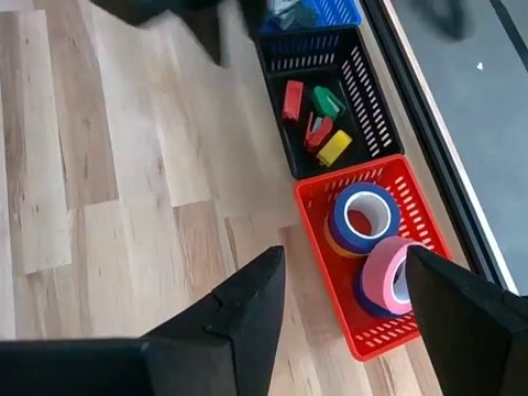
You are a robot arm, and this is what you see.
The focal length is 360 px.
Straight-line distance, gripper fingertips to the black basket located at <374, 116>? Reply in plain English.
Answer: Right now, the black basket located at <374, 116> is 28.4 cm from the gripper tips.
